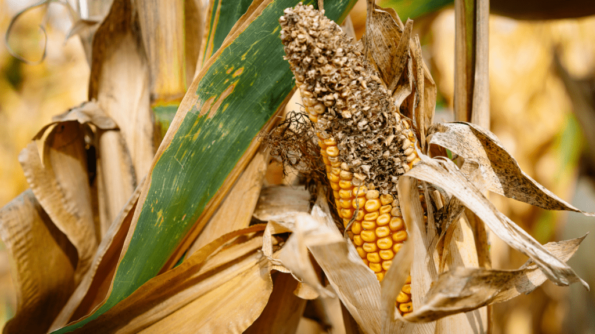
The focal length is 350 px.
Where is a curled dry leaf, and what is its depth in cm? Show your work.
Location: (485, 285)
Endpoints: (406, 317), (583, 239)
Size in pixels = √((583 − 406)² + (317 − 239)²) = 193 px
Physical size ≈ 9.4 cm
Distance from the camera = focal length × physical size ÷ size in pixels = 350 × 9.4 ÷ 193 = 17.0 cm
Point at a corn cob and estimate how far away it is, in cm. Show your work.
Location: (352, 135)
Endpoints: (310, 6), (410, 311)
Size in pixels = √((410 − 310)² + (311 − 6)²) = 321 px
Physical size ≈ 19.1 cm
Distance from the camera = focal length × physical size ÷ size in pixels = 350 × 19.1 ÷ 321 = 20.8 cm
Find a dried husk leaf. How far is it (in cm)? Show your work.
Location: (493, 217)
Endpoints: (422, 160), (586, 286)
Size in pixels = √((586 − 422)² + (286 − 160)²) = 207 px
Physical size ≈ 10.5 cm
Distance from the camera = focal length × physical size ÷ size in pixels = 350 × 10.5 ÷ 207 = 17.8 cm
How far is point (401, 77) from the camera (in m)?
0.23
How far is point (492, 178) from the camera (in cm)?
21.1
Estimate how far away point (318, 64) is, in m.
0.19
